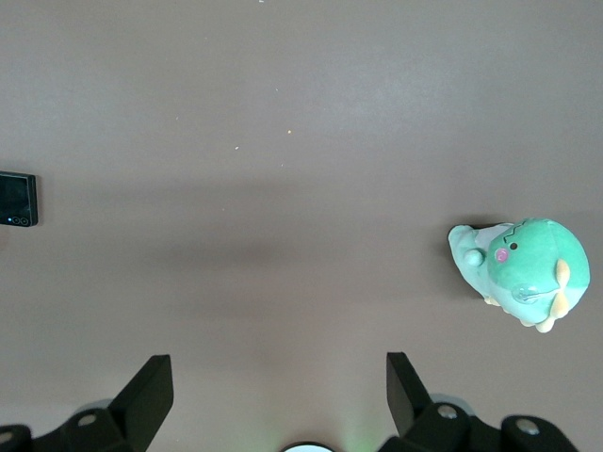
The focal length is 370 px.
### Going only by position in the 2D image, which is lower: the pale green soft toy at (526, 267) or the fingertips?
the fingertips

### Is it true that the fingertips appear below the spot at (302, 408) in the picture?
no

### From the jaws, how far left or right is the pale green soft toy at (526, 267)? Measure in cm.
right: 26.1

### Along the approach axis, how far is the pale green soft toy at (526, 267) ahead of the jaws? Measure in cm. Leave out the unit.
23.6

